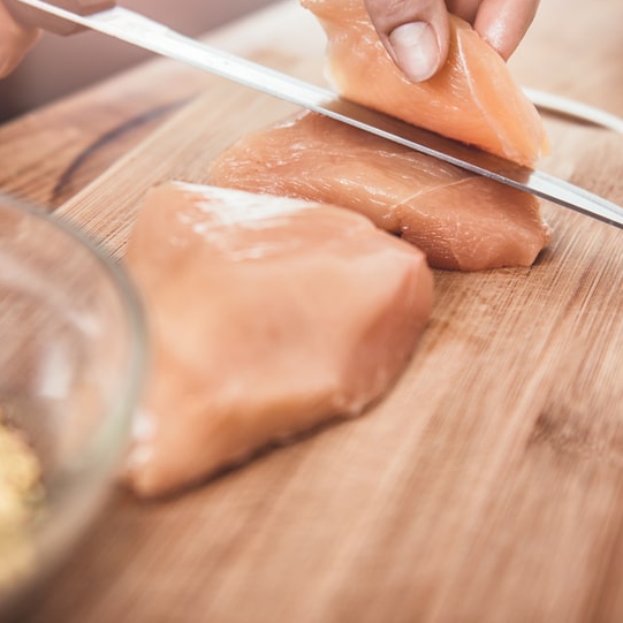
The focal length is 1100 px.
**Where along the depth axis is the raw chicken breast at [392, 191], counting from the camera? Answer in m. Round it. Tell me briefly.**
Around 0.35 metres.

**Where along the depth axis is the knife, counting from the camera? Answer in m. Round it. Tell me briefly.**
Around 0.36 metres.

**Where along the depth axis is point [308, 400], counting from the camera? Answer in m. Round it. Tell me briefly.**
Around 0.28 metres.

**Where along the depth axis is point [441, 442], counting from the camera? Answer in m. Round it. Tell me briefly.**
Around 0.29 metres.

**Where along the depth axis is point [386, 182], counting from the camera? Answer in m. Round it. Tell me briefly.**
Around 0.35 metres.

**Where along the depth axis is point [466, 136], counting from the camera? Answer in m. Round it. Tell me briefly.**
Around 0.36 metres.

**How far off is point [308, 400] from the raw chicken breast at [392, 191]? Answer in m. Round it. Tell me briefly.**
About 0.09 metres, straight-line.

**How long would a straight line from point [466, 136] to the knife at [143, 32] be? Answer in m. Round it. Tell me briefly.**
Roughly 0.11 metres.

